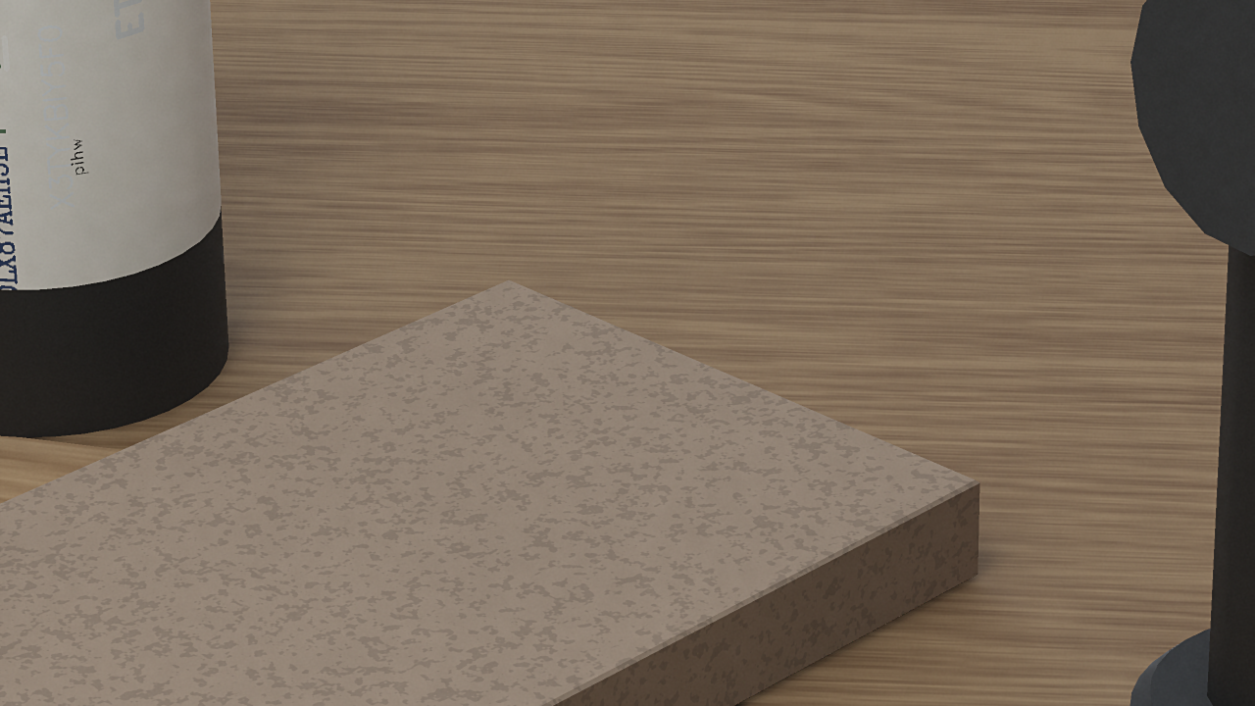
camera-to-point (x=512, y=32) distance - 1.40 meters
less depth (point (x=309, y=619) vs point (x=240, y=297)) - point (x=309, y=619)
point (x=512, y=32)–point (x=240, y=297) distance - 0.19 meters
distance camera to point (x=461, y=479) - 1.09 meters
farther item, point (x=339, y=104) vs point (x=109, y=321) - point (x=339, y=104)
